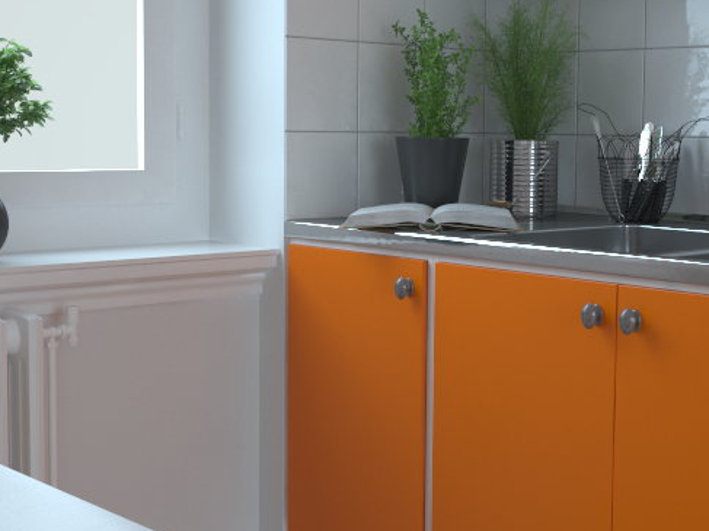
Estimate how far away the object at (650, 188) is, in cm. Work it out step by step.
Edge pixels: (650, 159), (650, 224)
Physical size ~ 13.4 cm
Size in pixels = 224 - 159 = 65 px
Focal length ~ 1290 px
Depth = focal length * physical size / size in pixels = 1290 * 13.4 / 65 = 265.9 cm
